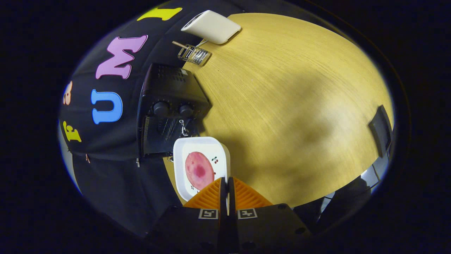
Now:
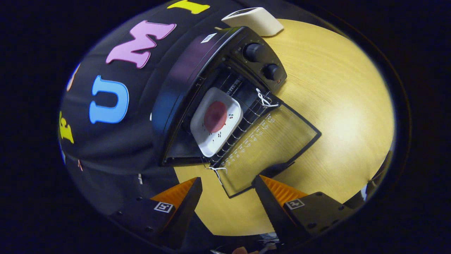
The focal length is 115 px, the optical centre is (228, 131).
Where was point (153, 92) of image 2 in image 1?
[140, 95]
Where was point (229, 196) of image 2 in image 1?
hidden
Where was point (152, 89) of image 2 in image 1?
[139, 93]
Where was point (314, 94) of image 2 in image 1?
[228, 121]
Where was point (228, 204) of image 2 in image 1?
hidden
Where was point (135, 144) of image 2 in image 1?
[133, 135]
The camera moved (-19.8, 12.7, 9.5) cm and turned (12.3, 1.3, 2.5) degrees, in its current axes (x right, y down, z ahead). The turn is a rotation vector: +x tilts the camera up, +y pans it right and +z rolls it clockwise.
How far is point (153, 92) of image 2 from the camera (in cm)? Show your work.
Same point in image 1: (140, 95)
Lens distortion: too large to triangulate
Depth by eye ≈ 51.8 cm
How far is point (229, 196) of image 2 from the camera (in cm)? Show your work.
Same point in image 1: hidden, so can't triangulate
Depth by eye ≈ 30.8 cm
